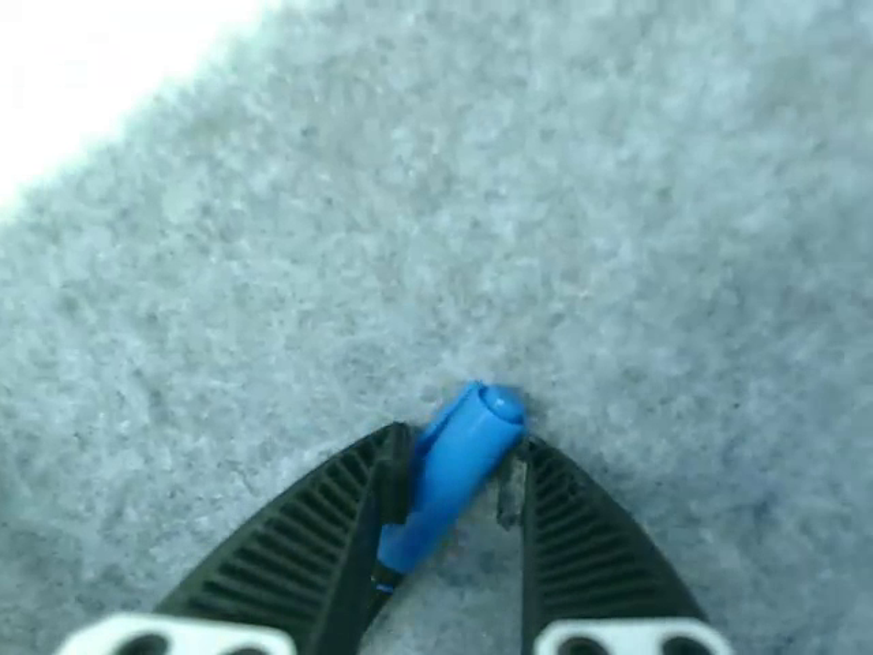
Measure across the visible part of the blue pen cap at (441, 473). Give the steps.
Actual size ≈ 1.3 cm
Opposite edges: (416, 453), (472, 497)
Size in the image = √((472 − 416)² + (497 − 453)²) = 71 px
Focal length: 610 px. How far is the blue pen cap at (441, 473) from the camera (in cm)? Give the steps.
Depth = focal length × actual size ÷ size in the image = 610 × 1.3 ÷ 71 = 11.2 cm
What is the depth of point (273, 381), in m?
0.120
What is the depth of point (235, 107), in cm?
10.4
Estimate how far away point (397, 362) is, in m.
0.116
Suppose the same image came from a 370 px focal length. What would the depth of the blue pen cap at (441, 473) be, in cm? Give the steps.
Depth = focal length × actual size ÷ size in the image = 370 × 1.3 ÷ 71 = 6.8 cm
